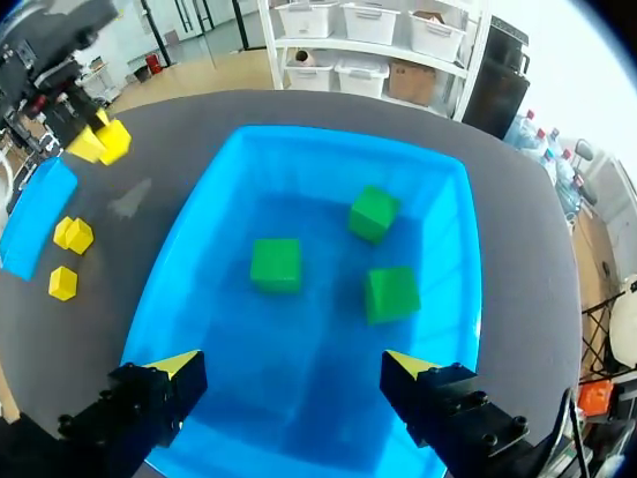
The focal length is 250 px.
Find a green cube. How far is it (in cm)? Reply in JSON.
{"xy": [277, 259], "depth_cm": 15.4}
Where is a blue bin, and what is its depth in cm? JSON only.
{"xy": [292, 441], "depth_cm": 13.7}
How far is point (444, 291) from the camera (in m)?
0.13
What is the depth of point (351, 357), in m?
0.16
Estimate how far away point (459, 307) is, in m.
0.11
